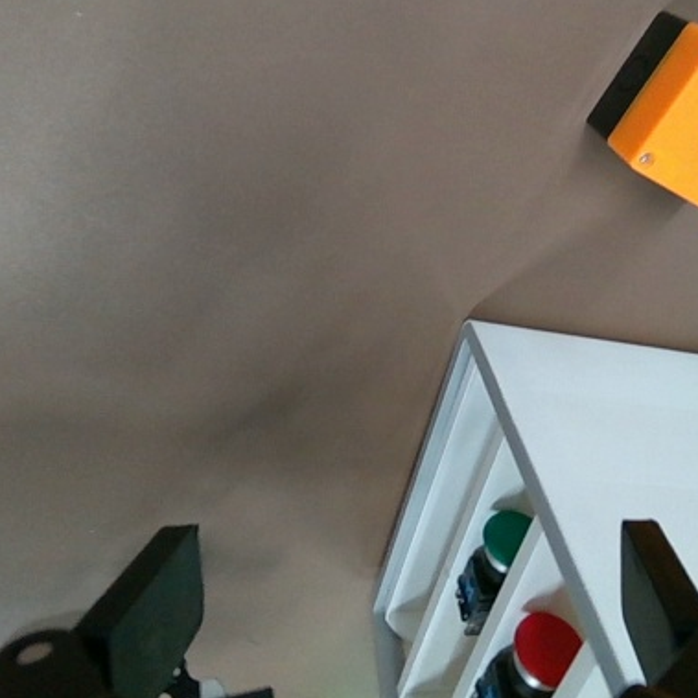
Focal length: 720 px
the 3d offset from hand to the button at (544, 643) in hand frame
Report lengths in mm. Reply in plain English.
The button at (544, 643) is 57 mm right, 151 mm down and 182 mm forward.
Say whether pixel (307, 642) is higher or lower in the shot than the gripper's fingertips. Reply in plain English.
Pixel (307, 642) is lower in the shot.
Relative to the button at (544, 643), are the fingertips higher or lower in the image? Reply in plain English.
In the image, the fingertips appear higher than the button at (544, 643).
